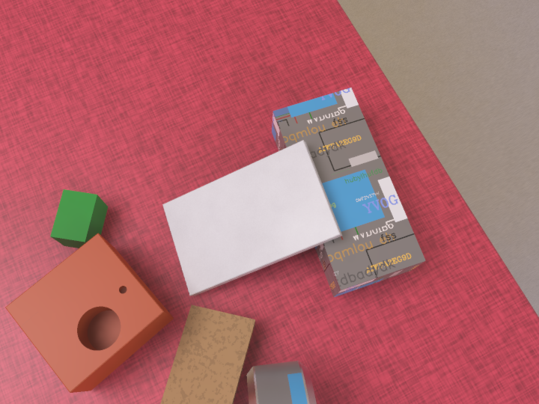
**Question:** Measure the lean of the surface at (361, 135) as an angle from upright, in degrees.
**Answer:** 90°

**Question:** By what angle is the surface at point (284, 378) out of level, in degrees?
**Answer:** 53°

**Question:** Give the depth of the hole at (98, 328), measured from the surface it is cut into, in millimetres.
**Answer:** 21 mm

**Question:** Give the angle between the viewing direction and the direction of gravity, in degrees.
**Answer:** 17°

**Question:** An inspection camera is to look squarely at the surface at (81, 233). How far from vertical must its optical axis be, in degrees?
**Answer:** 0°

